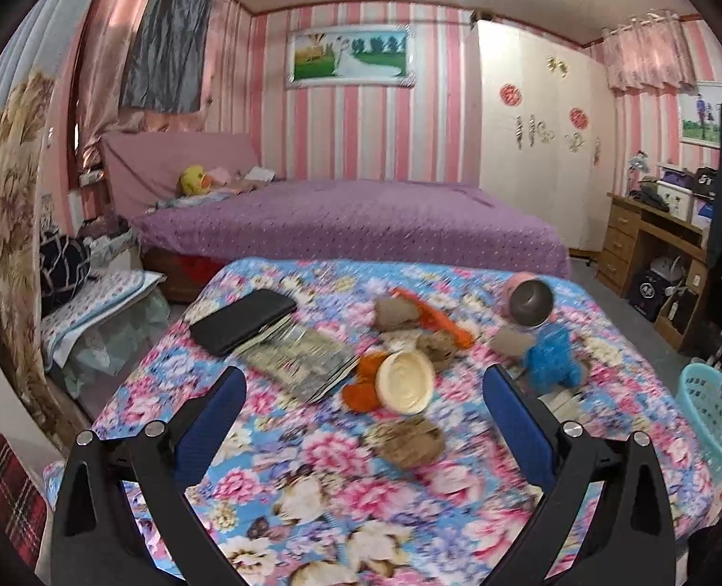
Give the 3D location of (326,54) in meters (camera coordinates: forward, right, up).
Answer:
(2.238, -0.364, 2.466)

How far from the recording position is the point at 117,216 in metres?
1.05

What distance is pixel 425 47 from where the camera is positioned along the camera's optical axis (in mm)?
2121

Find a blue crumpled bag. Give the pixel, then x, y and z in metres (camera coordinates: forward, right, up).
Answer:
[550,362], at (0.238, 0.189, -0.071)

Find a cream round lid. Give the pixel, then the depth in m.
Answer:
[405, 381], 0.268 m

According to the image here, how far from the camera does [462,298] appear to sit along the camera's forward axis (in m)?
0.45

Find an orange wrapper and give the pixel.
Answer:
[438, 318]

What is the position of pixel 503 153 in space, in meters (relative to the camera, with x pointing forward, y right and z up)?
(2.036, 1.211, 1.176)

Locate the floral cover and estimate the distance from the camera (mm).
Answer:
(316, 482), 178 mm

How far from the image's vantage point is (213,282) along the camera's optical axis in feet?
1.59

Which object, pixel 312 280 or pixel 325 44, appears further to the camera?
pixel 325 44

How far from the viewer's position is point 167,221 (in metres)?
1.14

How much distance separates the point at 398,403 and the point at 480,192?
6.904ft

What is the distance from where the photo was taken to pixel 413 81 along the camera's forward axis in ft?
7.61

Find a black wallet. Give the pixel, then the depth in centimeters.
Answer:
(243,327), 35.0 centimeters

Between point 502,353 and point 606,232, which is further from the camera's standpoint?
point 606,232

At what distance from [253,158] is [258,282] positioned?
2.84 meters

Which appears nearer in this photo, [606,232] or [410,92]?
[606,232]

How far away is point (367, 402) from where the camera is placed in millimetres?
255

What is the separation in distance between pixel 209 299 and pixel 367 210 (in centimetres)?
87.1

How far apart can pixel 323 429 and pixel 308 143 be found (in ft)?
9.99

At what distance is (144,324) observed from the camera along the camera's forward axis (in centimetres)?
61.1

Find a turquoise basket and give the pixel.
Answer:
(710, 412)
